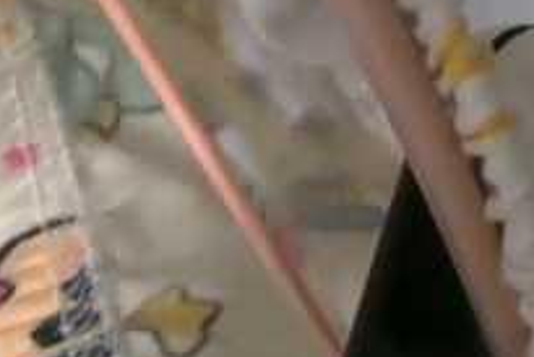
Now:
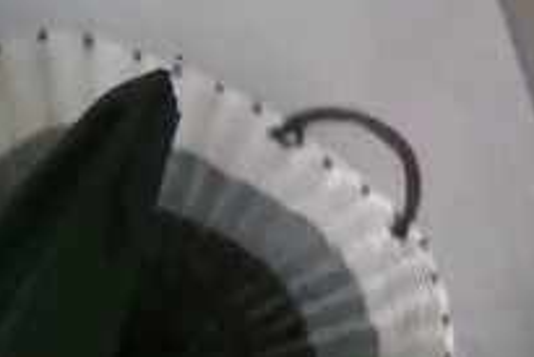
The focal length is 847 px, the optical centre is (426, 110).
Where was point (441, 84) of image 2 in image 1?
out of view
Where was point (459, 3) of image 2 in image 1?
out of view
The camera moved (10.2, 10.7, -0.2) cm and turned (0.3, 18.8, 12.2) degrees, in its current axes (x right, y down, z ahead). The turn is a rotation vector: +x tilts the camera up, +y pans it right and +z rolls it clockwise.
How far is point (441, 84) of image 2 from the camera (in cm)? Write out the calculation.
Same point in image 1: out of view, so can't triangulate
Depth by eye ~ 137.5 cm
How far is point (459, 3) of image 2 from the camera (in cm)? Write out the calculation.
Same point in image 1: out of view, so can't triangulate
Depth by eye ~ 145.6 cm
